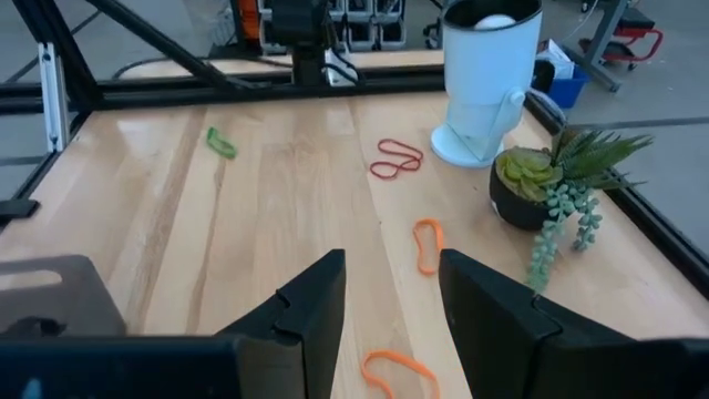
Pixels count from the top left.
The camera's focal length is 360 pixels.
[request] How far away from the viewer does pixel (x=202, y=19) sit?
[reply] 309.8 centimeters
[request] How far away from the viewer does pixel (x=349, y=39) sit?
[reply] 213.8 centimeters
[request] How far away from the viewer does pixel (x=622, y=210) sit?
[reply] 43.1 centimeters
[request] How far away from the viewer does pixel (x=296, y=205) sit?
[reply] 43.0 centimeters
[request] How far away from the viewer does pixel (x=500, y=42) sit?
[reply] 36.8 centimeters
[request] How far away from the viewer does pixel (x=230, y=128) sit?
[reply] 54.9 centimeters
